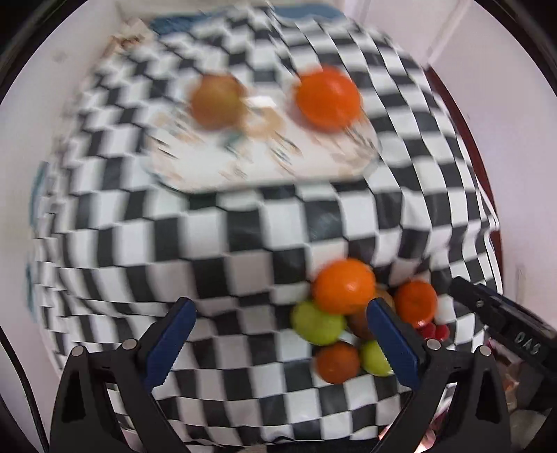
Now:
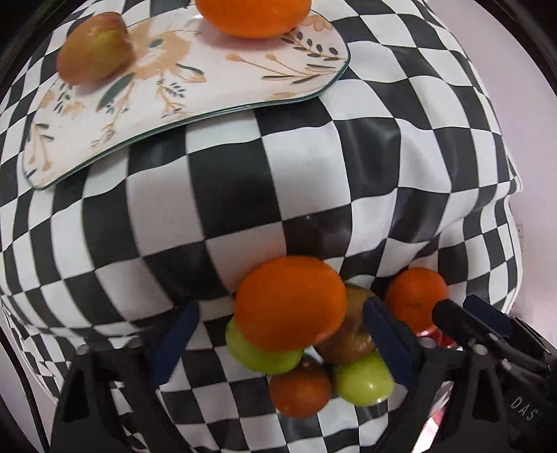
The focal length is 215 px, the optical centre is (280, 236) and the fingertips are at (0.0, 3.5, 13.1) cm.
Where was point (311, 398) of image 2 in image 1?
[345, 366]
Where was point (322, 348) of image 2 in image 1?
[355, 327]
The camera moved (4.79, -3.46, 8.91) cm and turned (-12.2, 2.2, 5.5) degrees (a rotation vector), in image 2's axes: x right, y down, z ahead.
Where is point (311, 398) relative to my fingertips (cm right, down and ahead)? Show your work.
Match in image 1: (345, 366)
Lens distortion: too large to triangulate
Depth by eye ~ 11.7 cm
Right of the camera ~ 2.2 cm
Down from the camera ~ 11.2 cm
From the fingertips = (right, down, depth) - fingertips = (2.2, 11.2, 11.7) - (0.0, 3.5, 13.1) = (2.2, 7.7, -1.4) cm
Between the fingers? no
